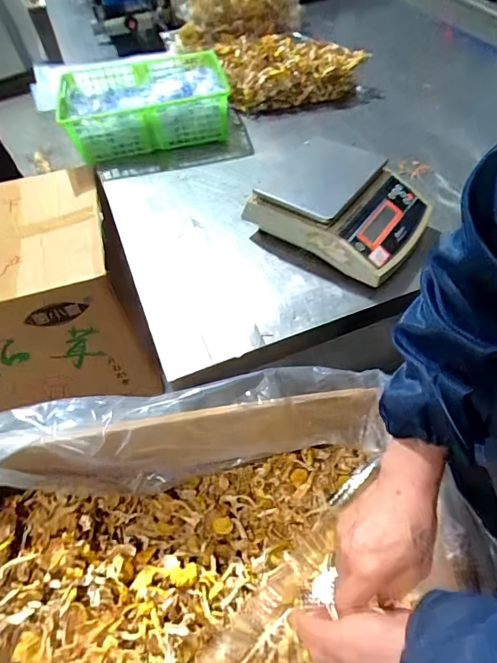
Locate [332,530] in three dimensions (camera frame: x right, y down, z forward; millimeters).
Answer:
(124, 293, 595)

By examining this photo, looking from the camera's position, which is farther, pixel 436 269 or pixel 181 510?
pixel 181 510

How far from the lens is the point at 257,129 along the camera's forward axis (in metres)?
0.88

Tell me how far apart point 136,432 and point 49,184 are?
80.7 cm

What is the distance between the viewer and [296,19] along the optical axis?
1.10 meters

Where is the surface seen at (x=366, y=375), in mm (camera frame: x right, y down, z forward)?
(160, 59, 546)

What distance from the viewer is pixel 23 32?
6.878 ft

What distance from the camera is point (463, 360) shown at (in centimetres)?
33.7

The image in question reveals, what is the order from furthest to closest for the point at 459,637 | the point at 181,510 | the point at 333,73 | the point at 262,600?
the point at 333,73
the point at 181,510
the point at 262,600
the point at 459,637

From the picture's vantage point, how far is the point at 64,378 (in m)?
1.10

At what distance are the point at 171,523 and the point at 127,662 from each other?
17.9 centimetres

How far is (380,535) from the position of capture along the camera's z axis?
0.33 meters

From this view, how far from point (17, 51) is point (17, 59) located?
0.05 metres

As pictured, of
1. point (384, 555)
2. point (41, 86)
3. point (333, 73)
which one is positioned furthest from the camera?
point (41, 86)

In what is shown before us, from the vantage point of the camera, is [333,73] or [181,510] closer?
[181,510]

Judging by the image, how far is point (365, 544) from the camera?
13.09 inches

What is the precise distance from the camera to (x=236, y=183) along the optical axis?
30.54 inches

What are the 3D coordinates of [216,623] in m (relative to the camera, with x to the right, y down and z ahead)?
(-0.041, 0.370, 0.511)

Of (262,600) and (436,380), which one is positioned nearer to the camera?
(436,380)

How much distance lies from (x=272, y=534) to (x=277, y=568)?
4.6 cm

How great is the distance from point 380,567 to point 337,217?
0.43 m

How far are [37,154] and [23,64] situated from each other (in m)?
0.76

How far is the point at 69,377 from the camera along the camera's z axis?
110.3 centimetres
